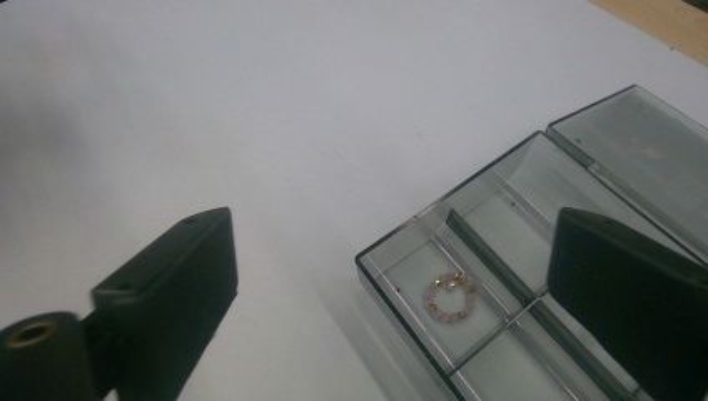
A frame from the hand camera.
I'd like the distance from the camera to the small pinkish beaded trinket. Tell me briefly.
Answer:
19.8 cm.
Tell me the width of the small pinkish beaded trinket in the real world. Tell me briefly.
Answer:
That'd be about 2.6 cm.
